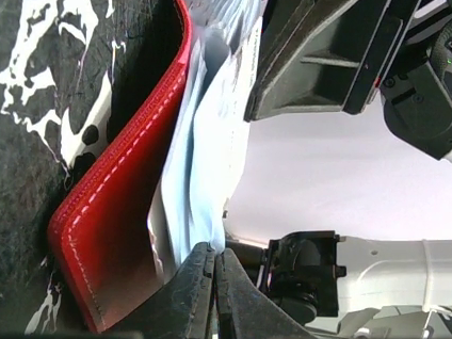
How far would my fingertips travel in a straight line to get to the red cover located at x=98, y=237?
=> 0.053 m
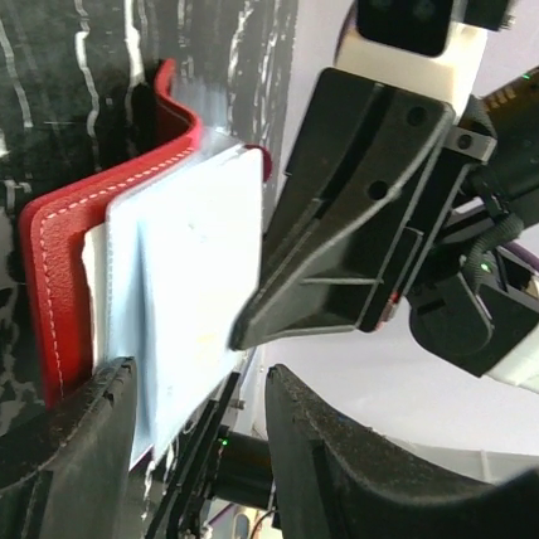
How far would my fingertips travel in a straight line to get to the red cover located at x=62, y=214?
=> 0.058 m
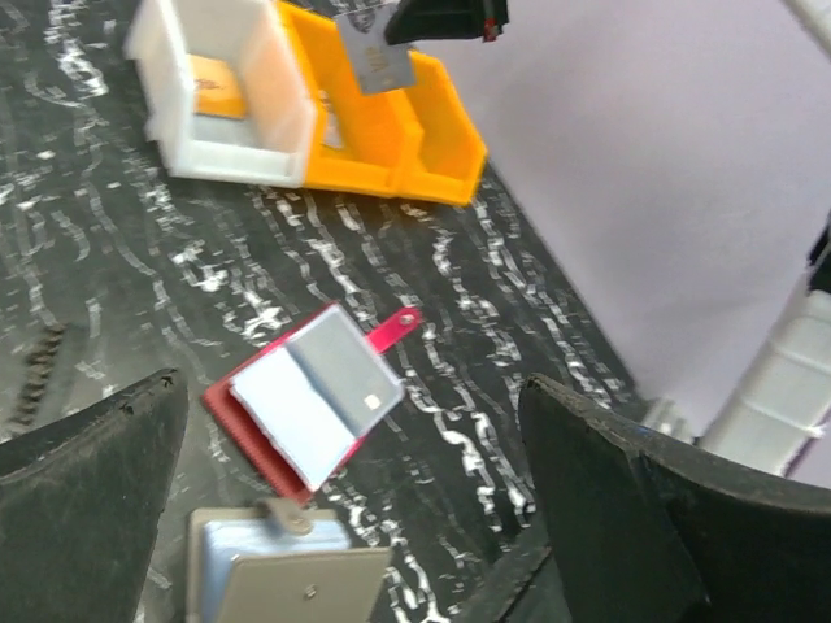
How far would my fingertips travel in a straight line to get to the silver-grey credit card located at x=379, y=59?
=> 0.409 m
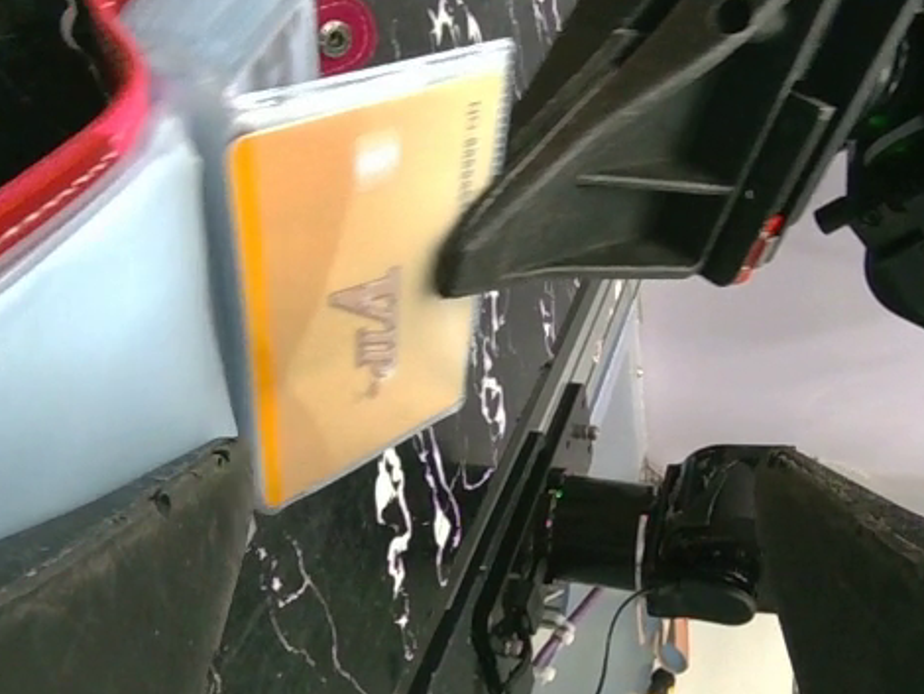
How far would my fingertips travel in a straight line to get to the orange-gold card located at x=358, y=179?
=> 0.054 m
